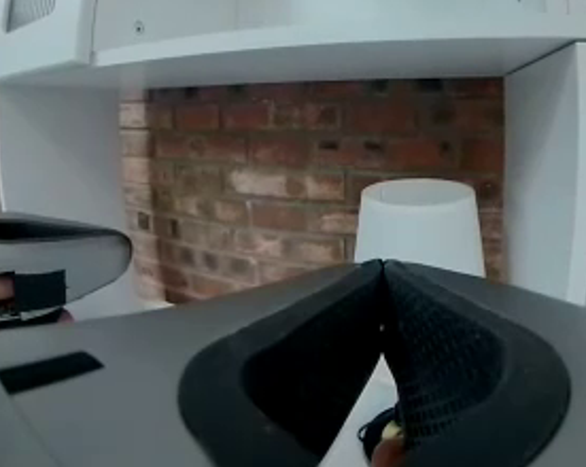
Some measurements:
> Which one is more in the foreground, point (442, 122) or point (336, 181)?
Point (442, 122)
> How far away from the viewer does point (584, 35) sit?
Around 0.108 metres
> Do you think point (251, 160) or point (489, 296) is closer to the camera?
Point (489, 296)
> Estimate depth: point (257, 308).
Around 0.093 metres
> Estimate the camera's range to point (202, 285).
Around 0.745 metres
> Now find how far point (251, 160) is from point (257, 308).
Around 0.518 metres
